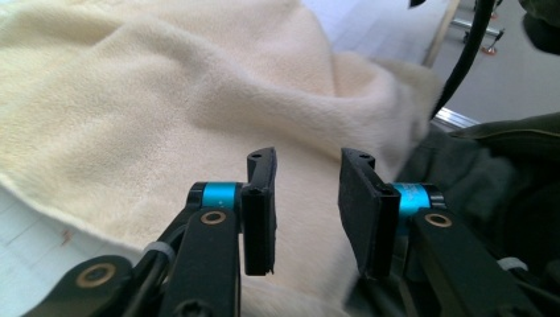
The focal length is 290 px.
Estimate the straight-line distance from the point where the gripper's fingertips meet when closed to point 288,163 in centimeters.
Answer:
10.9

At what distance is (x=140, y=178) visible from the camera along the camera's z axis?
20.4cm

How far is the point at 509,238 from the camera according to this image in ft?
0.806

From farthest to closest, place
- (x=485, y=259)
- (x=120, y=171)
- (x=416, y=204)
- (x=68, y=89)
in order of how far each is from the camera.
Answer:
(x=68, y=89), (x=120, y=171), (x=416, y=204), (x=485, y=259)

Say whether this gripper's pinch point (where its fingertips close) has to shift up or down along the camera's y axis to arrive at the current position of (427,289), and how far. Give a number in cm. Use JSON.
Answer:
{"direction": "down", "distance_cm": 2.5}

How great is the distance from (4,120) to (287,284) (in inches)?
10.04

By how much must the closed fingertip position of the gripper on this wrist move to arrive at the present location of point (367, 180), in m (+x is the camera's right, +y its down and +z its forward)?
(0.016, -0.001, -0.029)

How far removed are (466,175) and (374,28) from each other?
0.212 meters

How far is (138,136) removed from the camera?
22.6cm

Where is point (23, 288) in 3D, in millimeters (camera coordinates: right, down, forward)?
(-141, 71, 156)

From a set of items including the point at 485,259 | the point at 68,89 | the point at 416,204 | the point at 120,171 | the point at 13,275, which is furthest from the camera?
the point at 68,89

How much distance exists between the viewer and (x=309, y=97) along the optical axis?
22.1 centimetres

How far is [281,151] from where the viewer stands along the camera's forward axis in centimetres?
22.7

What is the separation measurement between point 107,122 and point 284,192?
0.499 ft

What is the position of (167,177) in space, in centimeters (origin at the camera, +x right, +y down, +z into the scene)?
(-8.2, 1.4, 20.7)

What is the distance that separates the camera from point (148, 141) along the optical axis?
225 millimetres

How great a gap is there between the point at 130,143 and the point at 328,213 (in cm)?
16.0

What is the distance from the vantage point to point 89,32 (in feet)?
0.939

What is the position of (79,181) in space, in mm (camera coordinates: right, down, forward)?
(-140, 16, 199)

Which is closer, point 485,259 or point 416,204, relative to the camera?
point 485,259

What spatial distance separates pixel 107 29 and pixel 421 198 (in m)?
0.326

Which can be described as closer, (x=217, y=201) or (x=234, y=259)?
(x=234, y=259)

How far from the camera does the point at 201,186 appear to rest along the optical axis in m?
0.086

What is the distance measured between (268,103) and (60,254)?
0.165m

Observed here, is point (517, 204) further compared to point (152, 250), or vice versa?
point (517, 204)

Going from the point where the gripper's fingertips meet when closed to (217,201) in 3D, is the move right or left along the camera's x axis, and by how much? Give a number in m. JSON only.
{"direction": "left", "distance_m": 0.028}

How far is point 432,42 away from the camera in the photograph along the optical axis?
1.175 ft
